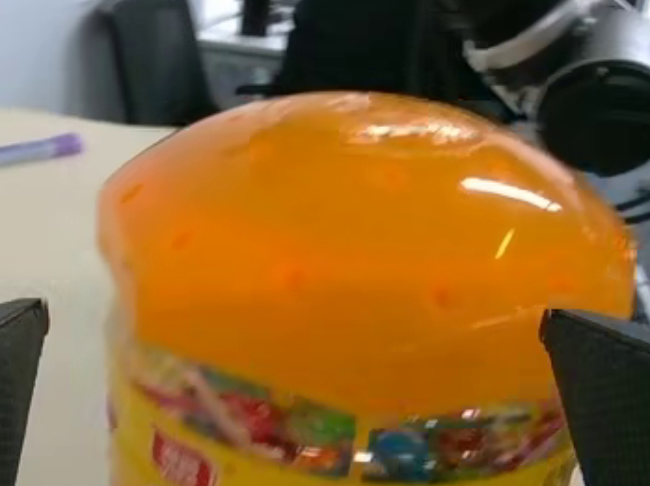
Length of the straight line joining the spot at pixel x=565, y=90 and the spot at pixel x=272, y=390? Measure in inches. Straight line: 11.0 inches.
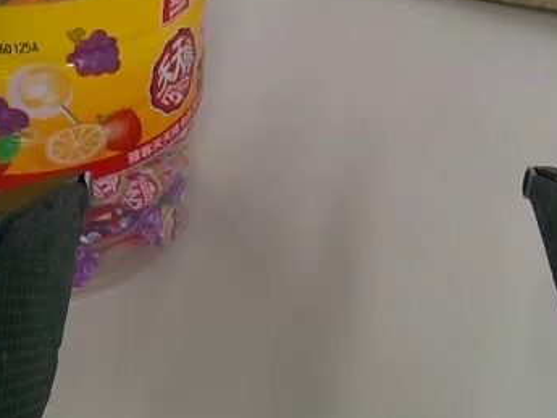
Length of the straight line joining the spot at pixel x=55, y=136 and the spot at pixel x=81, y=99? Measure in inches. Straight line: 0.6 inches.
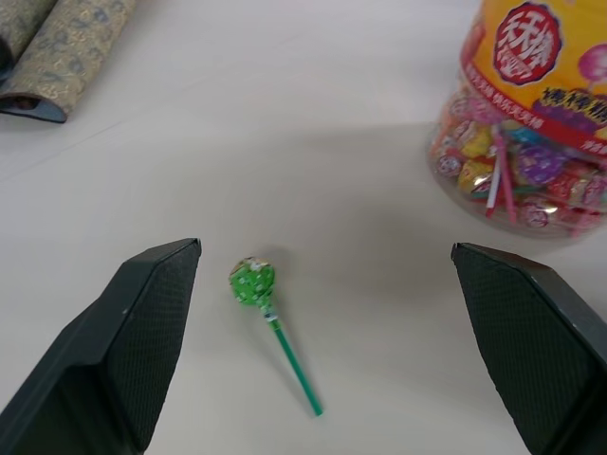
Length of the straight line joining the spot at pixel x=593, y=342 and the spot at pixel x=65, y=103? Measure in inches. Straight line: 13.1 inches.
